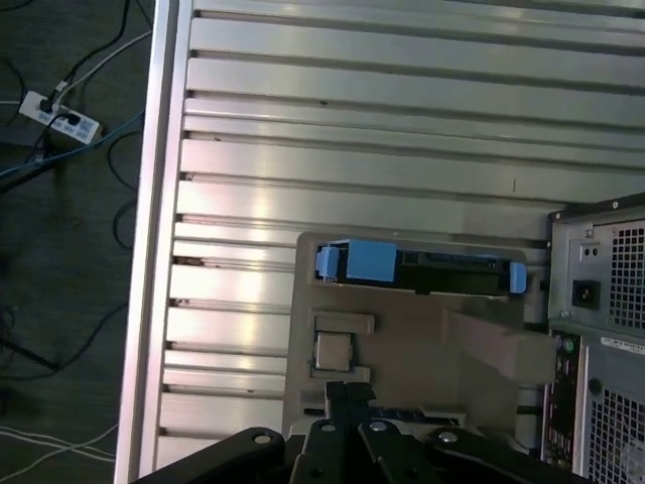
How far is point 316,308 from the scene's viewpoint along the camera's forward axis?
0.367 metres

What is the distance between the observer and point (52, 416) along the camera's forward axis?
117.9 cm

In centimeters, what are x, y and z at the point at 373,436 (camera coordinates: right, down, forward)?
(1.5, 5.3, 11.1)

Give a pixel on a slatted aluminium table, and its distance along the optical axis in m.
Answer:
[403,121], 0.389 m

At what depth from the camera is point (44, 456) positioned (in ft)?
3.861

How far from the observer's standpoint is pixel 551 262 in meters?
0.374

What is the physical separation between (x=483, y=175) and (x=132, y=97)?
1.192 metres

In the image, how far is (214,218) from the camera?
1.253 ft

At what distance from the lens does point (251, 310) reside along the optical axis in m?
0.377

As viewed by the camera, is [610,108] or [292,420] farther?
[610,108]

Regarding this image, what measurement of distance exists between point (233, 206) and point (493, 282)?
246mm

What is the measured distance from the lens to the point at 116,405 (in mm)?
1186

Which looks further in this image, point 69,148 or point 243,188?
point 69,148

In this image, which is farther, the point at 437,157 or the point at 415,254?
the point at 437,157

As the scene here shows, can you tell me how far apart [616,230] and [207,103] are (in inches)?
14.74

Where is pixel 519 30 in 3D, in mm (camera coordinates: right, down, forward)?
(199, -215, 395)

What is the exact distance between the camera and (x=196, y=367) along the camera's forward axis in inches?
14.78

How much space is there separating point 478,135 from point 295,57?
194 millimetres
